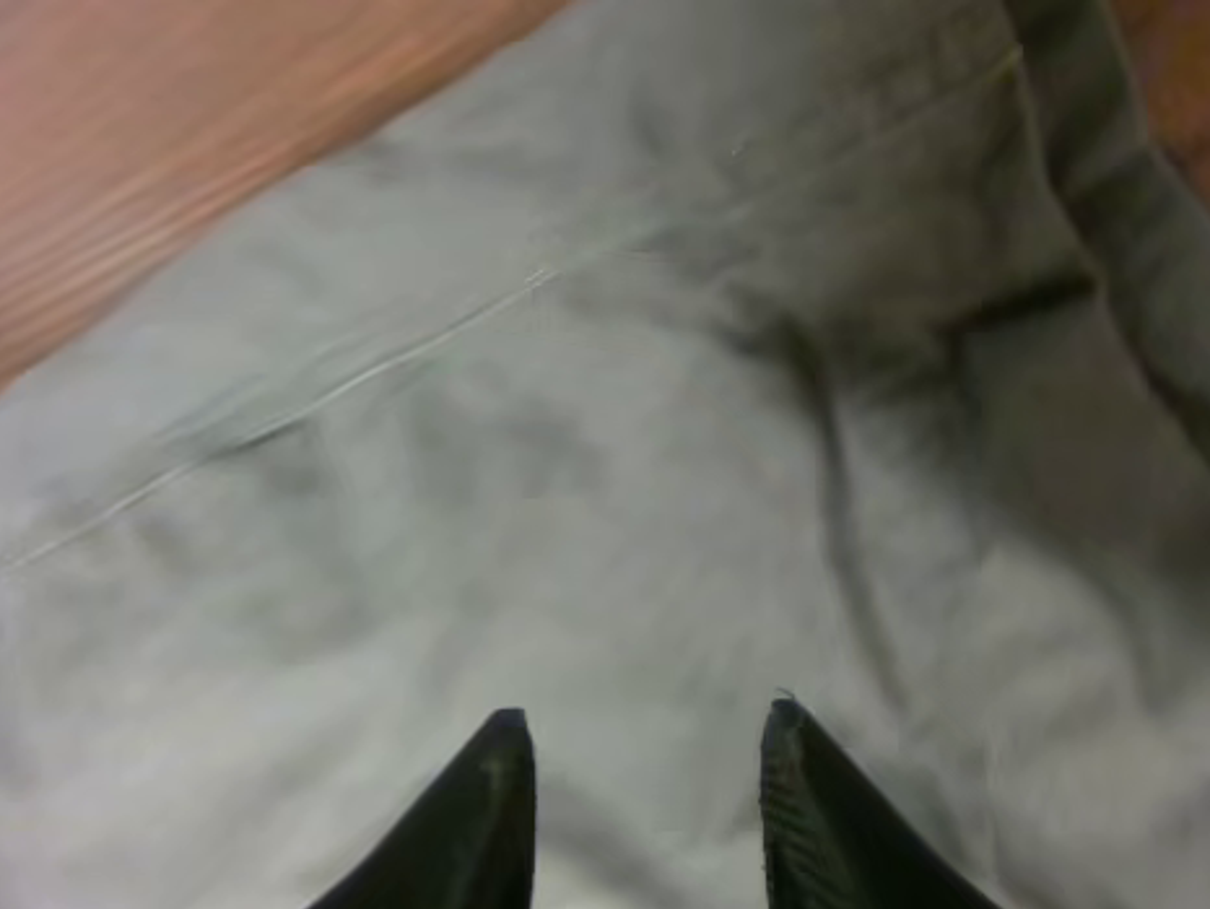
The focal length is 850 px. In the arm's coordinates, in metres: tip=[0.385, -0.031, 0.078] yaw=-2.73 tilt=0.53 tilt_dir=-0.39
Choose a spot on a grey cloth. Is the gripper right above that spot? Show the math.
Grey cloth: pixel (733, 380)
Spot straight below the gripper: (807, 606)
Offset right in the picture ≈ -0.017 m
Offset up in the picture ≈ 0.048 m
Picture right, in the arm's axes = (cos(yaw), sin(yaw)) = (cos(-2.73), sin(-2.73)) = (-0.916, -0.400)
Picture up, in the arm's axes = (-sin(yaw), cos(yaw)) = (0.400, -0.916)
Move = offset right * picture right + offset up * picture up = -0.017 * (-0.916, -0.400) + 0.048 * (0.400, -0.916) = (0.035, -0.037) m
Goal = tip + move = (0.385, -0.031) + (0.035, -0.037) = (0.420, -0.068) m
Distance to move = sqrt(0.035^2 + (-0.037)^2) = 0.051 m
Lined up (within 0.02 m)? 0.051 >= 0.02, so no
